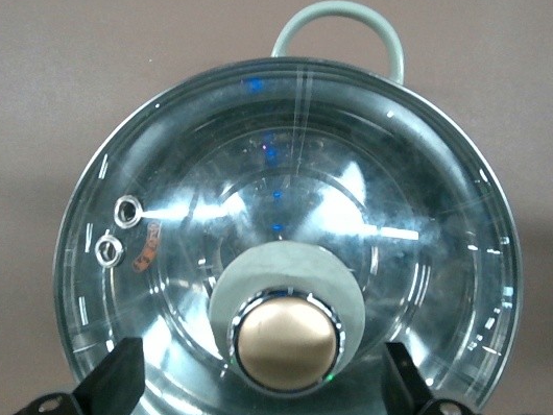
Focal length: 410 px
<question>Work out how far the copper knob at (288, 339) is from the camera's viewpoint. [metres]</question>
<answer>~0.148 metres</answer>
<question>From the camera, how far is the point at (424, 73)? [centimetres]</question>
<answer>~32.5 centimetres</answer>
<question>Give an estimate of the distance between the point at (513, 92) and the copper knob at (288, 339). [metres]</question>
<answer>~0.298 metres</answer>
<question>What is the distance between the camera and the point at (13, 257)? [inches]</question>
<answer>~13.7 inches</answer>
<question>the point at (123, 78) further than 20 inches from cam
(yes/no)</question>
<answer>no</answer>
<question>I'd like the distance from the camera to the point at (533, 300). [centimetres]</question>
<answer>~34.2 centimetres</answer>
